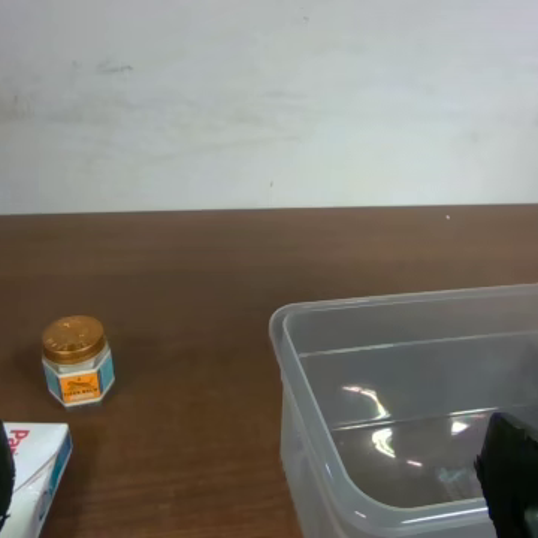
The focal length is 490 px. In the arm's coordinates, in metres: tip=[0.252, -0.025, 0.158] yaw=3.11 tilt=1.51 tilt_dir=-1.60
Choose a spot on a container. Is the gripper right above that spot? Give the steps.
Container: pixel (404, 365)
Spot straight below the gripper: below the picture
Gap right in the picture ~ 0.098 m
Gap up in the picture ~ 0.164 m
Picture right, in the arm's axes = (cos(yaw), sin(yaw)) = (cos(3.11), sin(3.11)) = (-1.000, 0.032)
Picture up, in the arm's axes = (-sin(yaw), cos(yaw)) = (-0.032, -1.000)
Move = gap right * picture right + gap up * picture up = 0.098 * (-1.000, 0.032) + 0.164 * (-0.032, -1.000) = (-0.103, -0.161) m
New position = tip + move = (0.252, -0.025) + (-0.103, -0.161) = (0.149, -0.186) m
Length of the move = sqrt((-0.103)**2 + (-0.161)**2) = 0.191 m
Lined up (within 0.02 m)? 0.191 >= 0.02, so no
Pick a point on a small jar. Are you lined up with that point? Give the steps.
Small jar: pixel (78, 360)
Spot straight below the gripper: below the picture
Gap right in the picture ~ -0.103 m
Gap up in the picture ~ 0.171 m
Picture right, in the arm's axes = (cos(yaw), sin(yaw)) = (cos(3.11), sin(3.11)) = (-1.000, 0.032)
Picture up, in the arm's axes = (-sin(yaw), cos(yaw)) = (-0.032, -1.000)
Move = gap right * picture right + gap up * picture up = -0.103 * (-1.000, 0.032) + 0.171 * (-0.032, -1.000) = (0.098, -0.174) m
New position = tip + move = (0.252, -0.025) + (0.098, -0.174) = (0.350, -0.199) m
Length of the move = sqrt(0.098**2 + (-0.174)**2) = 0.200 m
Lined up (within 0.02 m)? 0.200 >= 0.02, so no
